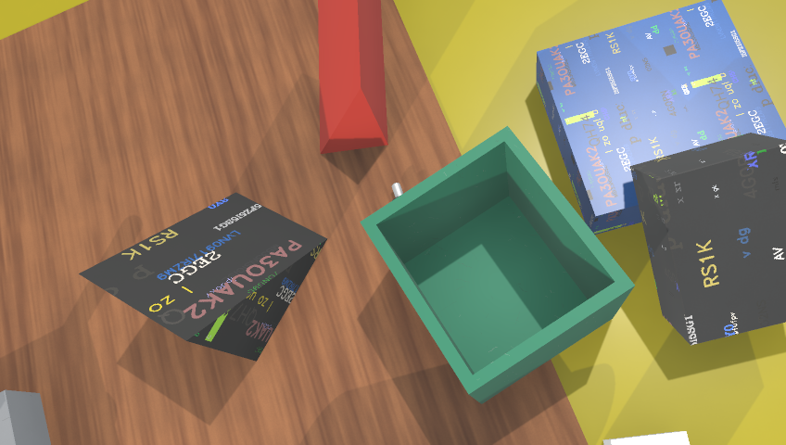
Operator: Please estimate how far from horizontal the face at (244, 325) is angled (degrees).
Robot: 90 deg.
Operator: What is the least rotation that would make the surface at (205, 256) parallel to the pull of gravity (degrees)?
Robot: 45 deg.
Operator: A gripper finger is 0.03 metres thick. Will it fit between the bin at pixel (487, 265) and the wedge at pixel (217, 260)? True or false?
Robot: True.
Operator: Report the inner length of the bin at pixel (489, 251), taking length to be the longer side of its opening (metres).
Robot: 0.08 metres.
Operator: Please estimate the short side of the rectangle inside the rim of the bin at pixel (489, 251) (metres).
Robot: 0.07 metres.
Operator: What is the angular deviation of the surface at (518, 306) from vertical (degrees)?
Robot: 90 deg.
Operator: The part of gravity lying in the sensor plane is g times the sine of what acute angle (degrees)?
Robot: 22 deg.
